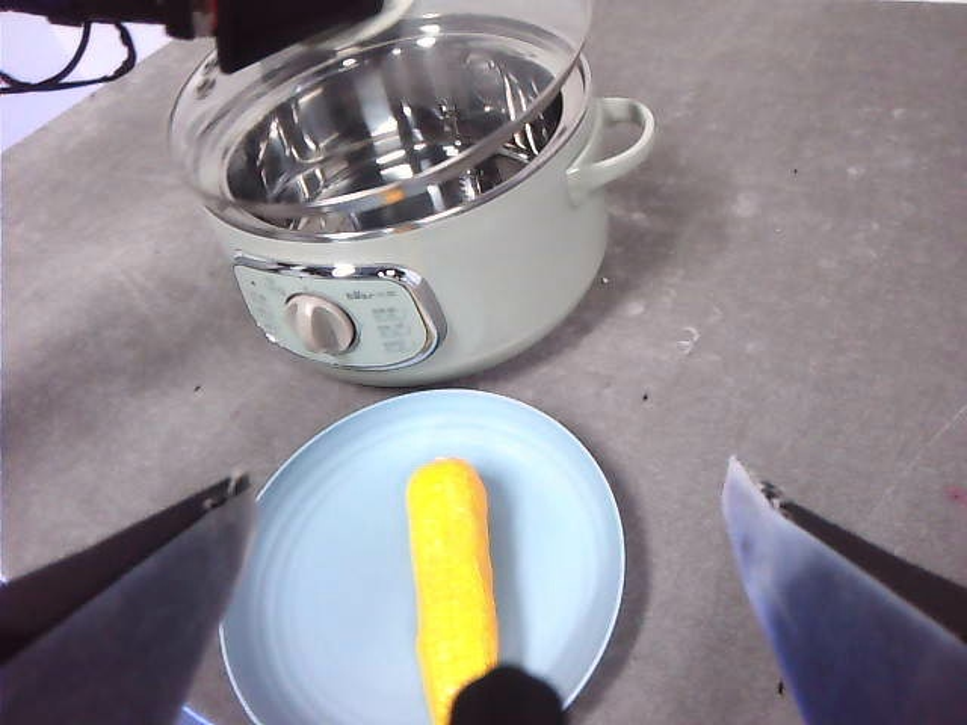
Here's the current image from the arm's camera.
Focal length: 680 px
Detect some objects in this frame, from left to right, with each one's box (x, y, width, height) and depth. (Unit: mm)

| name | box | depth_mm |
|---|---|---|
| white electric pot | [209, 63, 445, 322] | 361 |
| light blue plate | [221, 390, 403, 335] | 341 |
| yellow corn cob | [406, 459, 93, 266] | 333 |

